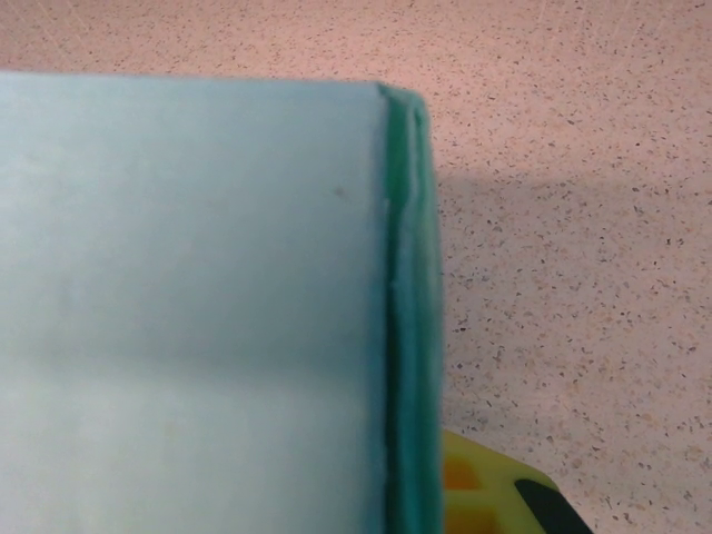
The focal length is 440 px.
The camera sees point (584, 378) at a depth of 21.2 centimeters.
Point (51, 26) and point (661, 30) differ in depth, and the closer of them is point (661, 30).
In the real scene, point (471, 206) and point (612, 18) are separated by 23.2 centimeters, point to point.
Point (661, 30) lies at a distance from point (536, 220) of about 22.0 centimeters.
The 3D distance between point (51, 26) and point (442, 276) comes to 46.9 centimeters.
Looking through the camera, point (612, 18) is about 35.3 centimeters away.
